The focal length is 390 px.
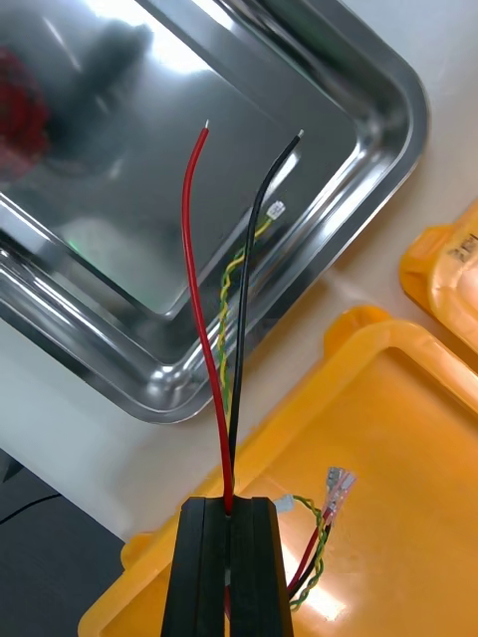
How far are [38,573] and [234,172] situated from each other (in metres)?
1.335

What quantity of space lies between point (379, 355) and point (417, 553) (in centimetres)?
16.9

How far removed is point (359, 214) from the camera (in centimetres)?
21.7

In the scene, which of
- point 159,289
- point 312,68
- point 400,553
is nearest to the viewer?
point 312,68

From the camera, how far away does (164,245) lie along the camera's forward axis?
0.260 m

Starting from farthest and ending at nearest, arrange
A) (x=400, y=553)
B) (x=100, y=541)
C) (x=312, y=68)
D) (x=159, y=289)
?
(x=100, y=541) → (x=400, y=553) → (x=159, y=289) → (x=312, y=68)

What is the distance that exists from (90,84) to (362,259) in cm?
20.1

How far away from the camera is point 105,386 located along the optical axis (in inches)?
10.10

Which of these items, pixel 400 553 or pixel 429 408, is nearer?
pixel 429 408

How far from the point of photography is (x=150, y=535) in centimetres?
32.0

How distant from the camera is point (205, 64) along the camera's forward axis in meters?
0.230

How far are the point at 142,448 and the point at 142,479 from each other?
0.028 metres

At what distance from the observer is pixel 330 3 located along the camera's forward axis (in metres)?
0.191

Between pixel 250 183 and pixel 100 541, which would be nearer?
pixel 250 183

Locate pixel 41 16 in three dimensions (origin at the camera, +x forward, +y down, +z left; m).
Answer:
(0.231, -0.180, 0.113)

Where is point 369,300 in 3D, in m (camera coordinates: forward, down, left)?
(0.258, -0.012, -0.091)

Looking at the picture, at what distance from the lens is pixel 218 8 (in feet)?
0.728

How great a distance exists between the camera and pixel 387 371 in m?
0.268

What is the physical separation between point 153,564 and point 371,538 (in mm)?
169

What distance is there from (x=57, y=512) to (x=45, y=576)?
235 millimetres

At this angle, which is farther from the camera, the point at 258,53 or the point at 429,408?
the point at 429,408

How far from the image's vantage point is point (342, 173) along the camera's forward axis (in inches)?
9.40

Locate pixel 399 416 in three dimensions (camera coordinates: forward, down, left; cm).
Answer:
(27.5, 6.9, -11.9)
